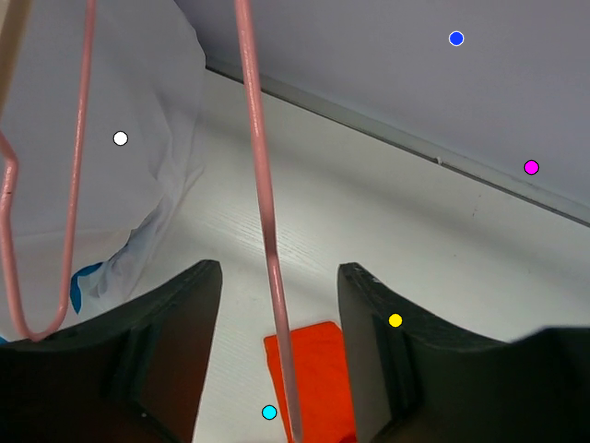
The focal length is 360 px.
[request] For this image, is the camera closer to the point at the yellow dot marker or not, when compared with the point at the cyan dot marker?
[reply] Yes
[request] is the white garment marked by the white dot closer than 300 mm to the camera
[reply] No
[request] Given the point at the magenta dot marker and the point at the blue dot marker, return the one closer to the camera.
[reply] The point at the blue dot marker
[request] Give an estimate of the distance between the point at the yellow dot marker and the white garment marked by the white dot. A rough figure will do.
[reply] 371 mm
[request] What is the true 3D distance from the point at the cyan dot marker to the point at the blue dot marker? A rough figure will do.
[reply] 451 mm
